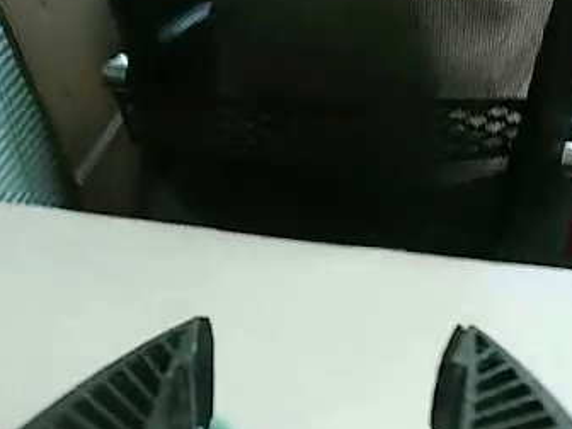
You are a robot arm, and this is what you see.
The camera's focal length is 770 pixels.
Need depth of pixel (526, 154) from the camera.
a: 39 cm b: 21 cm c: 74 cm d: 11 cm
c
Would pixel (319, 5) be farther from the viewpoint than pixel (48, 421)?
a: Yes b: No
a
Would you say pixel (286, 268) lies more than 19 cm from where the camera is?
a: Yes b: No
a
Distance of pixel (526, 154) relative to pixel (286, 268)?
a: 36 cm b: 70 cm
a
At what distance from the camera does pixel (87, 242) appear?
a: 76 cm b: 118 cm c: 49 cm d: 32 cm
c
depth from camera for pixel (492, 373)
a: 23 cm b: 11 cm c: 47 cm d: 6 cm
b
